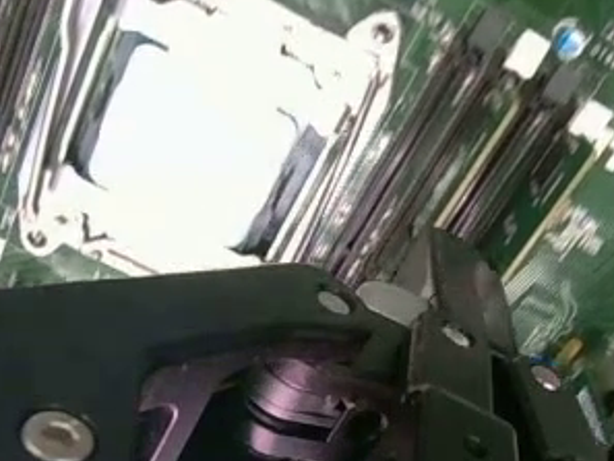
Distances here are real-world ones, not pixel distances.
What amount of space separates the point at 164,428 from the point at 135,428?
0.022m

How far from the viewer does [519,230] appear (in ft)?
0.629

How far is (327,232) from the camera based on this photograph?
0.223 meters

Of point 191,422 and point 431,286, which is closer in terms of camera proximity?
point 191,422

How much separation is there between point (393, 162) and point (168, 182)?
0.189 ft

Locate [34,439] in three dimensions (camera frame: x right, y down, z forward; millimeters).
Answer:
(-24, 18, 73)

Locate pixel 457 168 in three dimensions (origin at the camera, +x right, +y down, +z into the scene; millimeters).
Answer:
(39, -16, 211)

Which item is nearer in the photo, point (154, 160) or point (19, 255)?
point (154, 160)

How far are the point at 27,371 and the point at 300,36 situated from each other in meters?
0.136

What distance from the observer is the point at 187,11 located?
19.9cm

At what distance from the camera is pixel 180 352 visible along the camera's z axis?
3.69 inches

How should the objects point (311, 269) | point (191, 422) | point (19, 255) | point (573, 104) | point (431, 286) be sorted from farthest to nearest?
point (19, 255)
point (573, 104)
point (431, 286)
point (311, 269)
point (191, 422)

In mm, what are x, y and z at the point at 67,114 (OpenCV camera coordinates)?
(-59, -28, 215)

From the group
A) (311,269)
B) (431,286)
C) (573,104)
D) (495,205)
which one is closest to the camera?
(311,269)

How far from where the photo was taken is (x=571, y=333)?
0.229m

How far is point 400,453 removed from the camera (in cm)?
9.4

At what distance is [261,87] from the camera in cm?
20.4

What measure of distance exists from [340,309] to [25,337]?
0.157ft

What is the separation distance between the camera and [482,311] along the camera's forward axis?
0.142 meters

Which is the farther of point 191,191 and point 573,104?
point 191,191

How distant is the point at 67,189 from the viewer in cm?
22.1

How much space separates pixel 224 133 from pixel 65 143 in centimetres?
4.2

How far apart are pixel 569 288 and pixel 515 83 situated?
66mm
